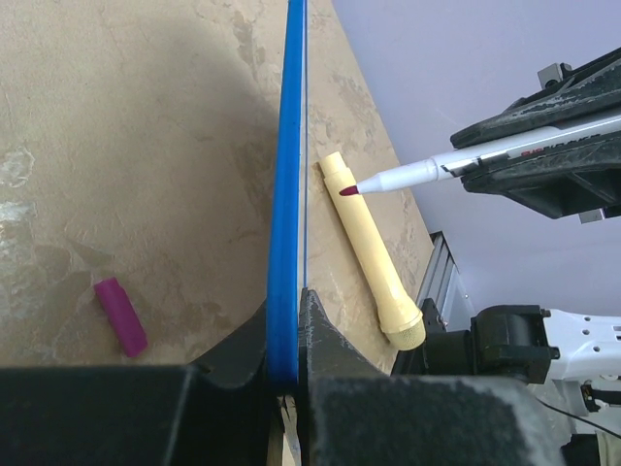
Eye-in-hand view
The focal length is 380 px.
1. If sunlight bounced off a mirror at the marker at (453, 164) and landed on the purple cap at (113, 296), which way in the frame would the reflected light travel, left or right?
left
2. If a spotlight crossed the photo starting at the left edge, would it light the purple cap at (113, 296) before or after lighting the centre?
before
